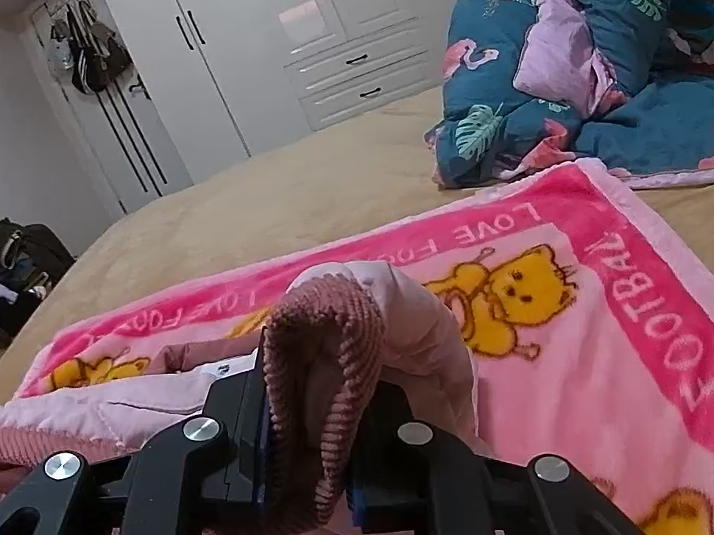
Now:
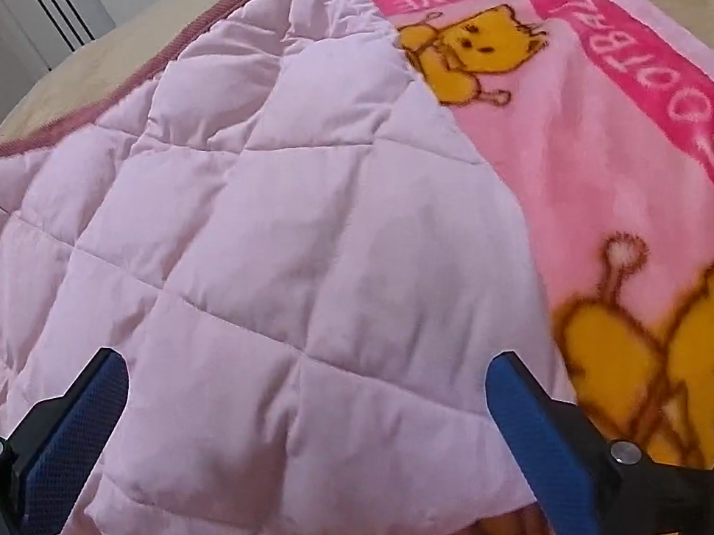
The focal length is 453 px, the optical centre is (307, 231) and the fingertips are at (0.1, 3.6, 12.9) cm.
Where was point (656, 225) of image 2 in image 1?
[628, 467]
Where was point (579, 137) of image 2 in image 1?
[587, 390]
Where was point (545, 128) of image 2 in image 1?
[561, 383]
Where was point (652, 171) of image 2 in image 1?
[637, 419]
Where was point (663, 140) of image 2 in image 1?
[653, 389]
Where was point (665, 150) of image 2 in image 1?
[652, 399]
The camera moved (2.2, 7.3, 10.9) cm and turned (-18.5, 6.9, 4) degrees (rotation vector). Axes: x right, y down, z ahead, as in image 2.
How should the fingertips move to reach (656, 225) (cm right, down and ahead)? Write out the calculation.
Match in image 1: (628, 467)
Lens distortion: too large to triangulate
Estimated depth ≈ 18.9 cm
Right of the camera ≈ 18.7 cm
Down from the camera ≈ -0.3 cm
Offset = (right, down, depth) - fingertips = (18.7, -0.3, 18.9) - (0.1, 3.6, 12.9) = (18.6, -3.9, 6.0) cm
Between the fingers? no
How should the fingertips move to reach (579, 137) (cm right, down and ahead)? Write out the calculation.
Match in image 1: (587, 390)
Lens distortion: too large to triangulate
Estimated depth ≈ 25.3 cm
Right of the camera ≈ 17.8 cm
Down from the camera ≈ -6.2 cm
Offset = (right, down, depth) - fingertips = (17.8, -6.2, 25.3) - (0.1, 3.6, 12.9) = (17.7, -9.8, 12.4) cm
Between the fingers? no
